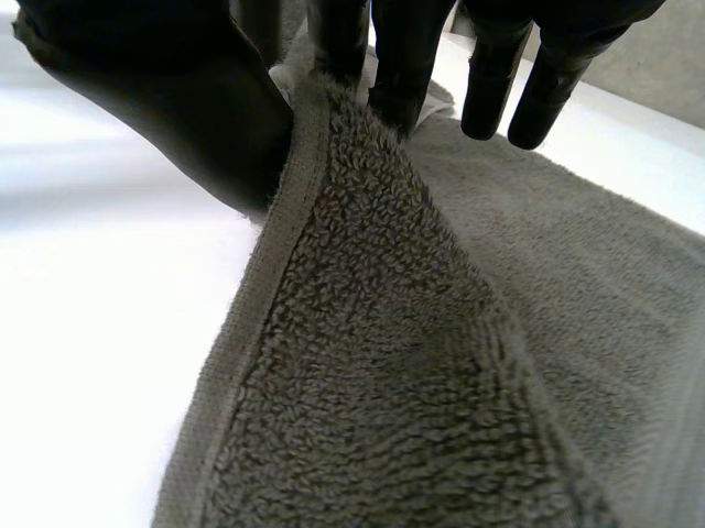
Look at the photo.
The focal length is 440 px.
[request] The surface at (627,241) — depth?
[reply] 27.3 centimeters
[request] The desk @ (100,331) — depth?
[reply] 16.7 centimeters
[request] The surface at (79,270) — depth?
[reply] 18.8 centimeters
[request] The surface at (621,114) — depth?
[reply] 58.5 centimeters
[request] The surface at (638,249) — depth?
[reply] 26.8 centimeters
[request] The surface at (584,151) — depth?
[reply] 42.3 centimeters
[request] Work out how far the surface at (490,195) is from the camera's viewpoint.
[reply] 26.0 centimeters
